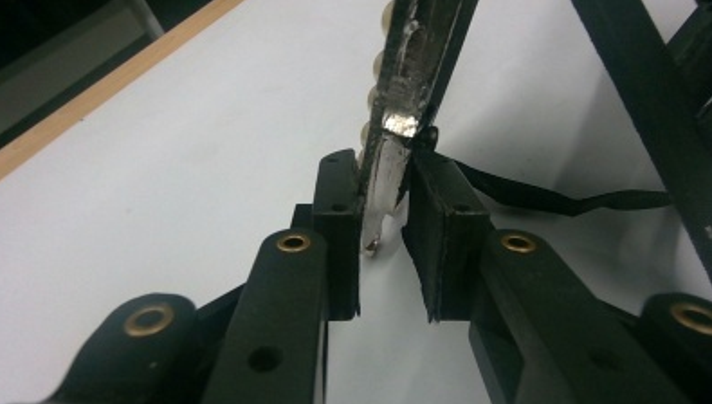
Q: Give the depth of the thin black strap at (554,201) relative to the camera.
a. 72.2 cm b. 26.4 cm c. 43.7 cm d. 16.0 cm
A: d
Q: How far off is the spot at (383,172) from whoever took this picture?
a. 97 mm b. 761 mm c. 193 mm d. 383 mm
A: a
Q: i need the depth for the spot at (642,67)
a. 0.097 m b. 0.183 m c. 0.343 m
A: a
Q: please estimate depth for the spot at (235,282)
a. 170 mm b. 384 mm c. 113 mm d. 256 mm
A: a
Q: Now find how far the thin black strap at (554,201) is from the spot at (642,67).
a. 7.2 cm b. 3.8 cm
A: a
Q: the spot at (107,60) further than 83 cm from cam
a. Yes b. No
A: a
